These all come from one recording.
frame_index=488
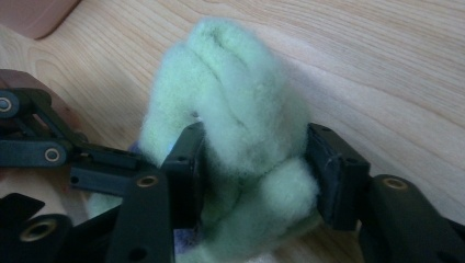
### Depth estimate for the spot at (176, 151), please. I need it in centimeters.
7.2

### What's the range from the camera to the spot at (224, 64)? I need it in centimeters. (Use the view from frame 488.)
8.3

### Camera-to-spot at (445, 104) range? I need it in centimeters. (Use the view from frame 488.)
9.7

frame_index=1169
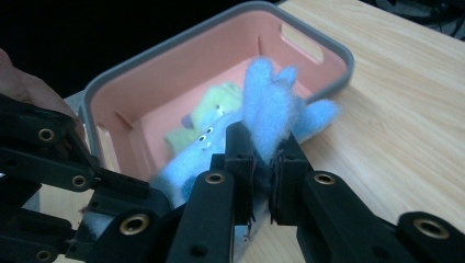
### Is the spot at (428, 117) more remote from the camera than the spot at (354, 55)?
no

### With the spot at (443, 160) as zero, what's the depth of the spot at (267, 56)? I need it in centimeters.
13.2

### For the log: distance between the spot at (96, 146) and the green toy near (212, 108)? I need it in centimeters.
12.8

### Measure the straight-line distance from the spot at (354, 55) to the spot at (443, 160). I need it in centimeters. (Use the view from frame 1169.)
18.4

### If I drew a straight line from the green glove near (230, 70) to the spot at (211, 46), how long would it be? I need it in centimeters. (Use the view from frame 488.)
1.4

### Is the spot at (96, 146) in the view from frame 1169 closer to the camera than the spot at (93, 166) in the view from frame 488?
no

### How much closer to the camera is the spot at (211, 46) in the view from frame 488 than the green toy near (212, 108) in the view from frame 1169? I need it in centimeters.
19.5

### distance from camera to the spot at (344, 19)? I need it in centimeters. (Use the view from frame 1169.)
40.4

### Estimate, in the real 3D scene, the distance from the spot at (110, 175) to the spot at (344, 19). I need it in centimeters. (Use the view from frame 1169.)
43.9

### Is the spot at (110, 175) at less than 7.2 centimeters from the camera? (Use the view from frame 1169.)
no

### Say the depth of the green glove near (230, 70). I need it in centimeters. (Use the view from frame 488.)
8.1

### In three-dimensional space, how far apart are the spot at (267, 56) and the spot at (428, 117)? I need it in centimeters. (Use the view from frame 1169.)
22.4

